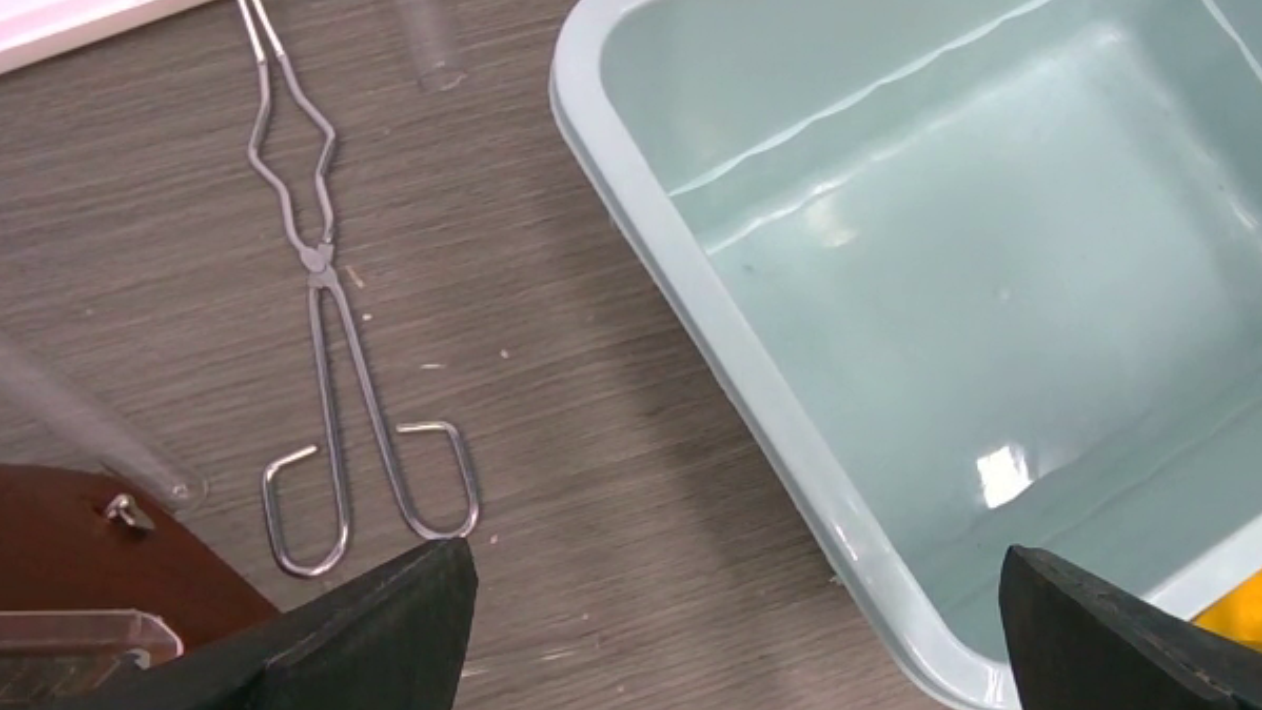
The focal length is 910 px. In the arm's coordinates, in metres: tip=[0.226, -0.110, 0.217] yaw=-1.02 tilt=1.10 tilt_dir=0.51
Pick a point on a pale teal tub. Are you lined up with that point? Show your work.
Pale teal tub: at (1119, 226)
Spot straight below the gripper: (693, 616)
Gap right in the picture: about 0.181 m
Gap up in the picture: about 0.165 m
Picture right, in the arm's axes = (cos(yaw), sin(yaw)) = (cos(-1.02), sin(-1.02)) = (0.523, -0.852)
Picture up, in the arm's axes = (-sin(yaw), cos(yaw)) = (0.852, 0.523)
Move = gap right * picture right + gap up * picture up = 0.181 * (0.523, -0.852) + 0.165 * (0.852, 0.523) = (0.235, -0.068) m
Goal = tip + move = (0.226, -0.110) + (0.235, -0.068) = (0.461, -0.178) m
Length of the move = sqrt(0.235^2 + (-0.068)^2) = 0.245 m
Lined up (within 0.02 m)? 0.245 >= 0.02, so no
